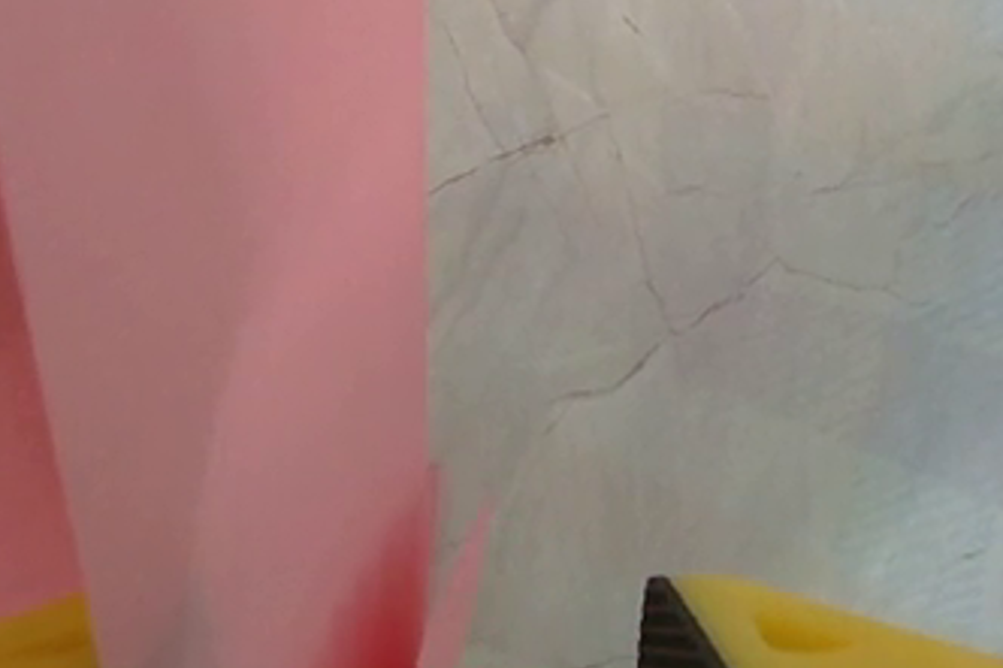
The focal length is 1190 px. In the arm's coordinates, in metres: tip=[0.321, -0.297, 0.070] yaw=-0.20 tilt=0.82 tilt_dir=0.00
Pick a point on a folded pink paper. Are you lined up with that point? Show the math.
Folded pink paper: at (188, 213)
Going straight down, the gripper lands at: (77, 420)
Gap right in the picture ≈ 0.014 m
Gap up in the picture ≈ 0.020 m
Picture right, in the arm's axes = (cos(yaw), sin(yaw)) = (cos(-0.20), sin(-0.20)) = (0.980, -0.199)
Picture up, in the arm's axes = (-sin(yaw), cos(yaw)) = (0.199, 0.980)
Move = gap right × picture right + gap up × picture up = 0.014 × (0.980, -0.199) + 0.020 × (0.199, 0.980) = (0.018, 0.017) m
Target = tip + move = (0.321, -0.297) + (0.018, 0.017) = (0.339, -0.280) m
Length of the move = √(0.018² + 0.017²) = 0.025 m
Lined up (within 0.02 m)? 0.025 ≥ 0.02, so no
